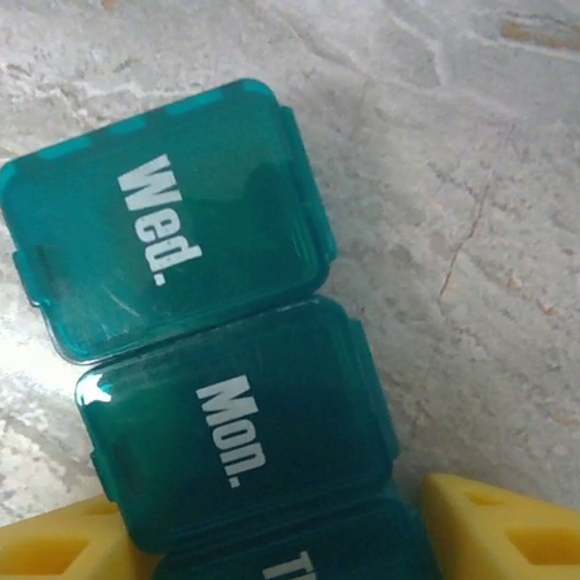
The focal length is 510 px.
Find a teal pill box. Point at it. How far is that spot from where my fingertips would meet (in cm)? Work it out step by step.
Where the fingertips would meet: at (296, 502), depth ≈ 9.3 cm
Teal pill box: at (359, 563), depth ≈ 7.4 cm
Forward = object depth − fingertip depth = 7.4 − 9.3 = -1.9 cm
Right of the fingertips ≈ 0.9 cm
Down from the fingertips ≈ 0.2 cm
Distance = √(forward² + right² + down²) = √((-1.9)² + 0.9² + 0.2²) = 2.1 cm
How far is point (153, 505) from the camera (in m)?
0.072
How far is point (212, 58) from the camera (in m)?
0.084
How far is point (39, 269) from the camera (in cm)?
7.1
